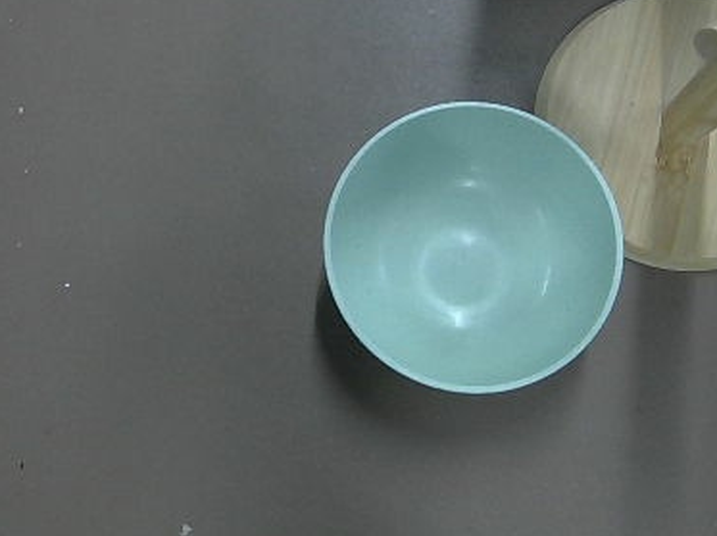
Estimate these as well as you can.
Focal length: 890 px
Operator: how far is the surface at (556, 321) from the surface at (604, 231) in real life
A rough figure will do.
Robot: approximately 2 inches
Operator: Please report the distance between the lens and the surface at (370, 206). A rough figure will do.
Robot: approximately 17 inches
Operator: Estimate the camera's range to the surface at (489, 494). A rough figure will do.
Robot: approximately 17 inches
